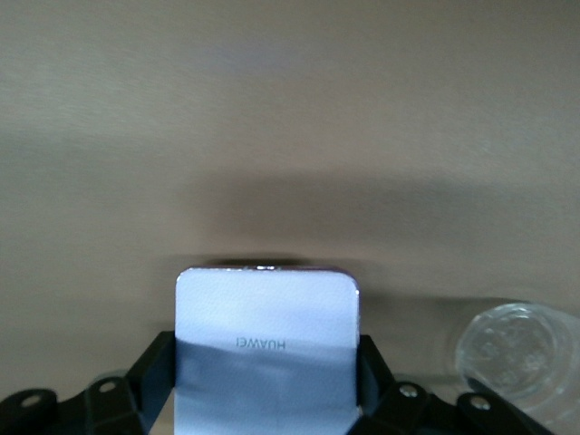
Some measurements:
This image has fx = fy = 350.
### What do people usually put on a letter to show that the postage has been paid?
A stamp.

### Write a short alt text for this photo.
A robot gripper holds a pale rectangular device above a plain surface, with a clear round object nearby.

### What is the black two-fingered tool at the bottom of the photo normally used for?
Gripping and holding objects.

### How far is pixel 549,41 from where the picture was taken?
about 6.2 inches

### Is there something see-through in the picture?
Yes, a clear round object.

